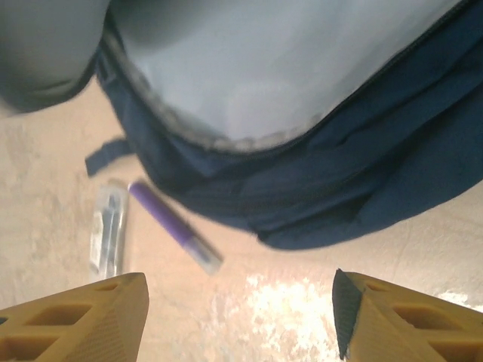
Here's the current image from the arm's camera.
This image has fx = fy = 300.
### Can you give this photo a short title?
Open pouch above a speckled surface

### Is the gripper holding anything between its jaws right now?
No, nothing

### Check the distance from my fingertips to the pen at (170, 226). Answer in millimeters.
About 201mm straight-line.

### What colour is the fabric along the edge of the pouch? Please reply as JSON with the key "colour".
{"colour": "navy blue"}

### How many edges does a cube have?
A cube has 12 edges.

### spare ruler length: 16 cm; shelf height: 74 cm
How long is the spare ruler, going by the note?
The spare ruler is 16 cm long.

